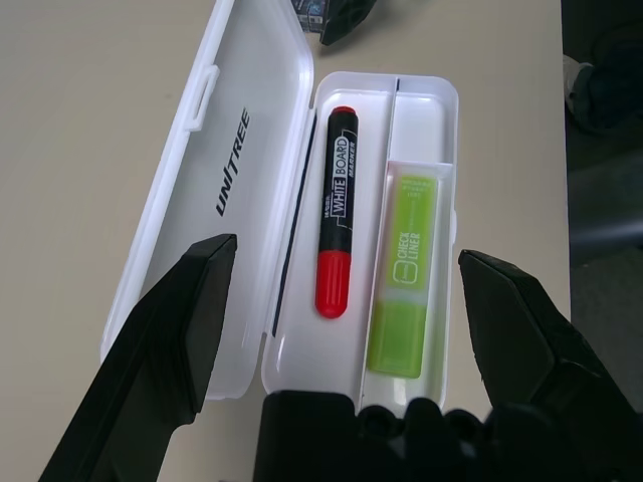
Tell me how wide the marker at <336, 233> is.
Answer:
Roughly 1.7 cm.
